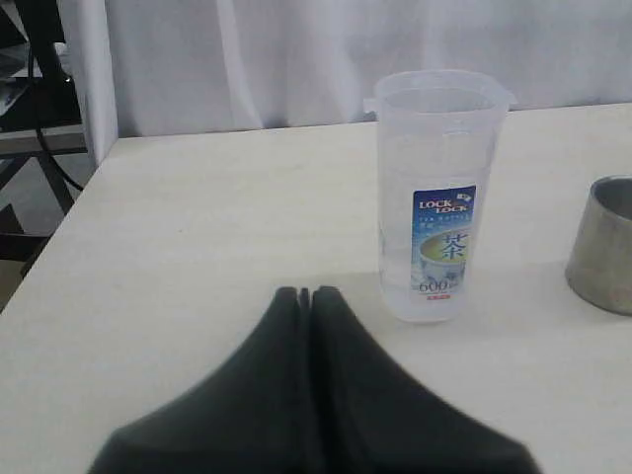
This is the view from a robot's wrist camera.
| pixel (18, 365) observed depth | 0.351 m |
| the container seen at (434, 193) depth estimate | 0.297 m |
| the container seen at (434, 193) to pixel (222, 335) dist | 0.188 m |
| closer to viewer pixel (486, 297) vs pixel (603, 42) | Pixel (486, 297) |
